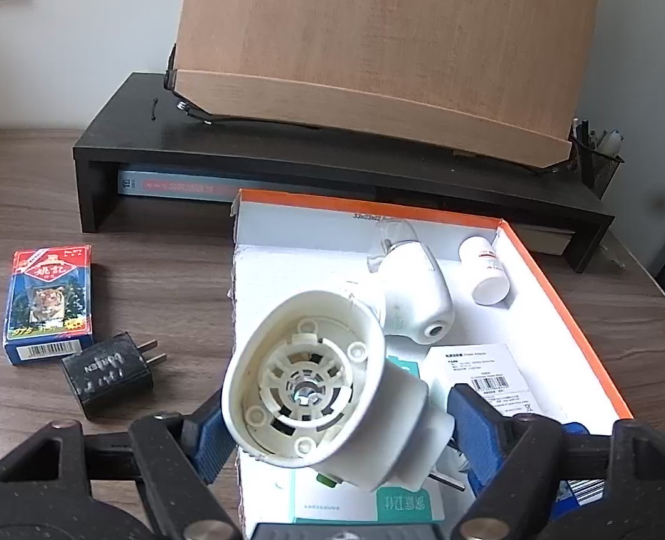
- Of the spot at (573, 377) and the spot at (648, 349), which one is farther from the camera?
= spot at (648, 349)
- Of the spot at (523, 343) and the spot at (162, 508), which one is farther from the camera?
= spot at (523, 343)
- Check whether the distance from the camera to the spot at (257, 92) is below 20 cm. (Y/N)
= N.
